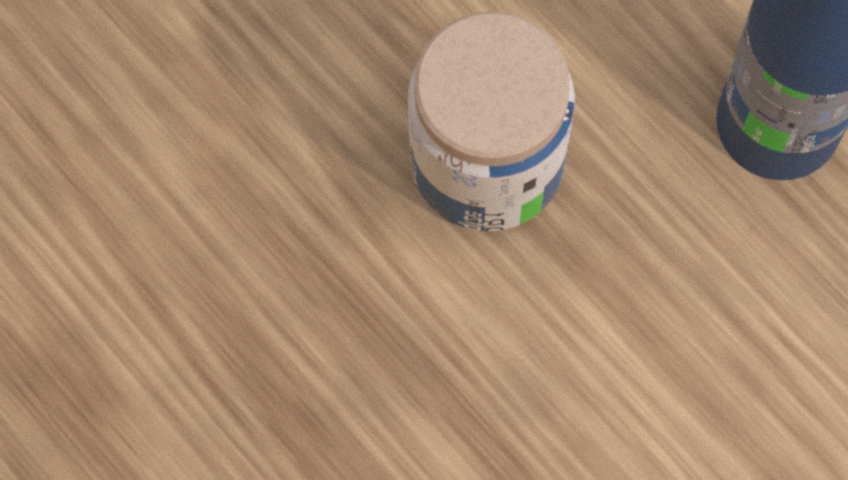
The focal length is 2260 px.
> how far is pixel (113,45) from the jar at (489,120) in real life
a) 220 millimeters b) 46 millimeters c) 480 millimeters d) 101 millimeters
a)
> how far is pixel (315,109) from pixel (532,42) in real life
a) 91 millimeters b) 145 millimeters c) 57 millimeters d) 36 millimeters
b)
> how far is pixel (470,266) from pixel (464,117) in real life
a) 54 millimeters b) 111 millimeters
b)
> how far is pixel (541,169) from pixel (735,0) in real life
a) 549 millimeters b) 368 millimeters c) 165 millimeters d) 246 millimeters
c)
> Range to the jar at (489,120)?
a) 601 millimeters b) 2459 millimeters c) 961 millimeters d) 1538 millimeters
c)
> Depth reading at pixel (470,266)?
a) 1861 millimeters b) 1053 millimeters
b)
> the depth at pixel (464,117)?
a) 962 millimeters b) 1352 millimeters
a)
